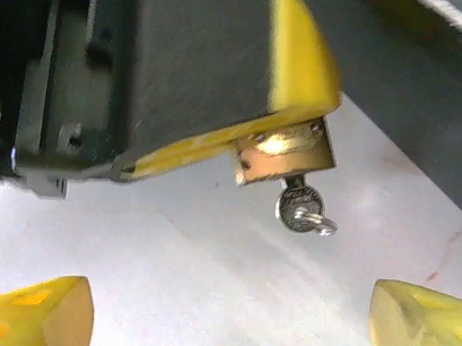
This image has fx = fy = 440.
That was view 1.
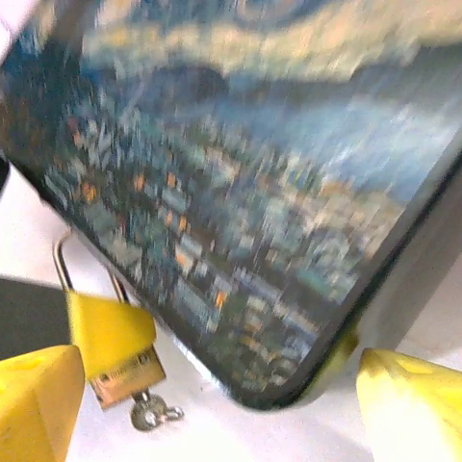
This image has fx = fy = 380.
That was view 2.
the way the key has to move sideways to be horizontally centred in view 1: left.
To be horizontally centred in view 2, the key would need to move right.
